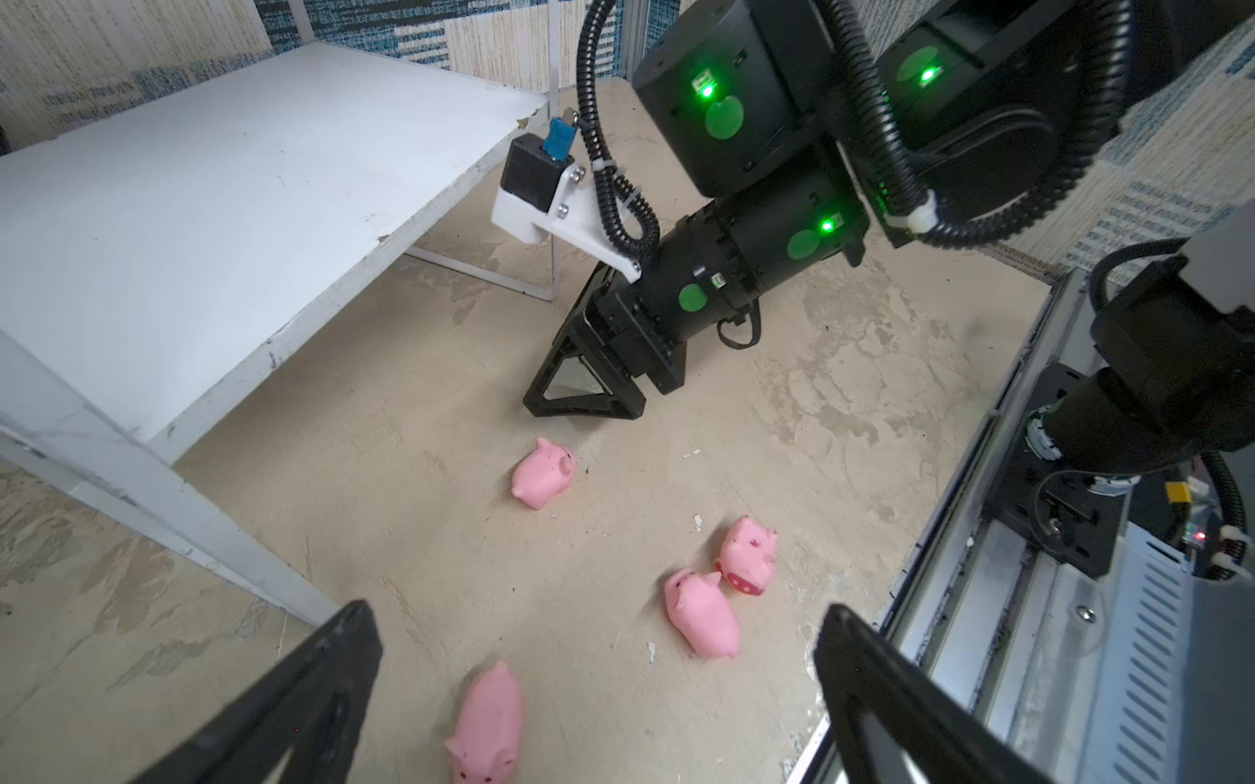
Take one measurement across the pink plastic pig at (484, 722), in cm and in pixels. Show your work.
True size ≈ 3.0 cm
Edge pixels: (458, 720), (522, 727)
Size in pixels = √((522 − 458)² + (727 − 720)²) = 64 px
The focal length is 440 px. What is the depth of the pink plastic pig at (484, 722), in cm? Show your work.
Distance = focal length × true size ÷ size in pixels = 440 × 3.0 ÷ 64 = 20.6 cm
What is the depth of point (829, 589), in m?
0.276
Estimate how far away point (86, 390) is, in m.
0.135
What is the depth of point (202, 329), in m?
0.153
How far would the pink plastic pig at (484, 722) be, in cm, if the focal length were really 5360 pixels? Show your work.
Distance = focal length × true size ÷ size in pixels = 5360 × 3.0 ÷ 64 = 251.2 cm
